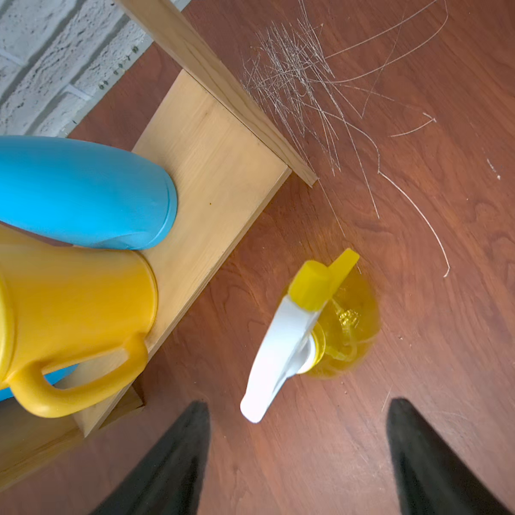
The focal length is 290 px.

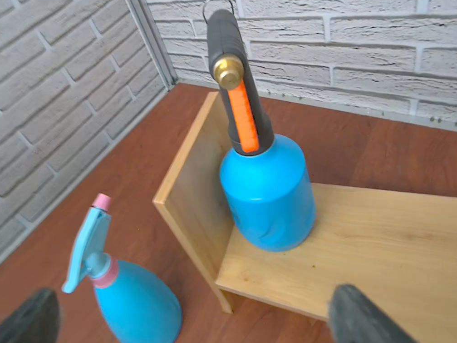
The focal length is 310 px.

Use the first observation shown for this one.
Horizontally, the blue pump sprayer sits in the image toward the left.
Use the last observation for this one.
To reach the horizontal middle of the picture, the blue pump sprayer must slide right.
